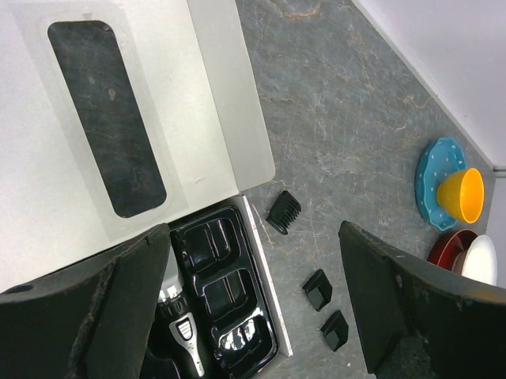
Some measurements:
To be level with the black tray at (x=211, y=245), the gripper must still advance 0.076 meters.
Measured sideways from the fingers, the position of the black tray at (x=211, y=245) is 0.044 meters left.
